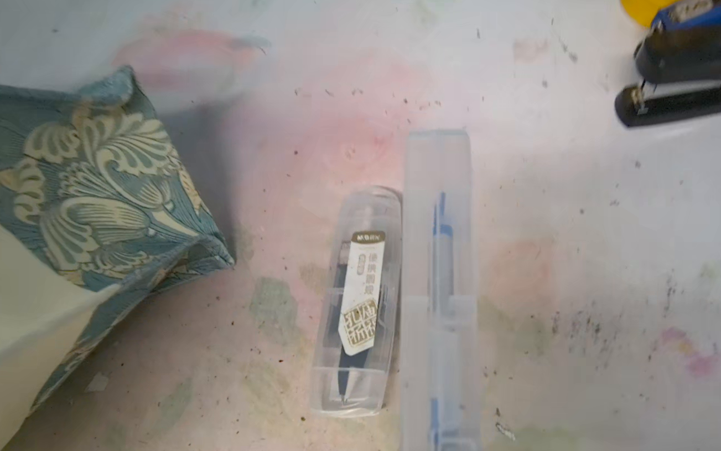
Query: Verify: the surface at x=78, y=19 has smaller depth from the camera than the surface at x=222, y=221. Yes or no?
Result: no
Query: Okay, how far behind the surface at x=43, y=147 does the surface at x=537, y=82 sit in meters? Round it. Answer in a sentence.
Result: Relative to the camera, the surface at x=537, y=82 is deeper than the surface at x=43, y=147 by 0.04m.
Query: What distance is there between the surface at x=292, y=234 and the surface at x=89, y=144 in meters? Round it. Answer in a sentence.
Result: From the surface at x=292, y=234 to the surface at x=89, y=144 it is 0.12m.
Query: Which of the surface at x=89, y=144 and the surface at x=261, y=160 is at the front, depth-wise? Answer in a sentence.
Result: Between the surface at x=89, y=144 and the surface at x=261, y=160, the lens is nearest to the surface at x=89, y=144.
Query: Tell me how far into the scene the surface at x=292, y=234 sits, measured from the camera. Use meters. Round it. Answer in a sentence.
Result: The surface at x=292, y=234 is at a depth of 0.28m.
Query: How far off is the surface at x=261, y=160 from the surface at x=78, y=19 in meters? Round it. Answer in a sentence.
Result: Going straight from the surface at x=78, y=19 to the surface at x=261, y=160 covers 0.35m.
Query: How far is the surface at x=43, y=147 located from the surface at x=537, y=82 in meters? Round it. Answer in a sentence.
Result: The real-world distance between the surface at x=43, y=147 and the surface at x=537, y=82 is approximately 0.30m.
